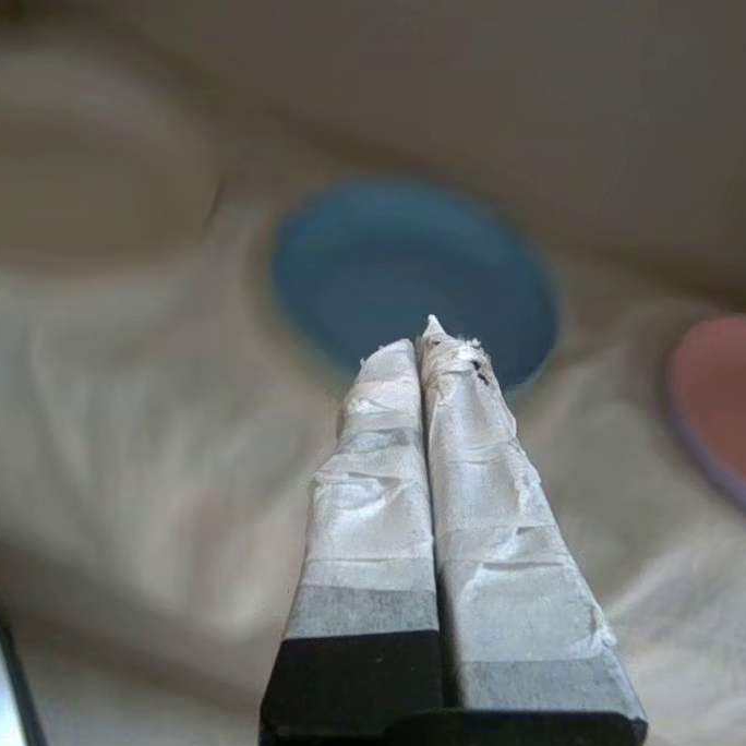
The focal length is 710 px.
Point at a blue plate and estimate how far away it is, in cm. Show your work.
Pixel: (399, 252)
Edges: (272, 263), (554, 298)
Apparent size = √((554 - 272)² + (298 - 263)²) = 284 px
Actual size ≈ 19.0 cm
Distance from the camera = focal length · actual size / apparent size = 710 · 19.0 / 284 = 47.5 cm
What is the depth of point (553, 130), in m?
0.571
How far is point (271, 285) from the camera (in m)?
0.430
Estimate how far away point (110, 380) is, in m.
0.404
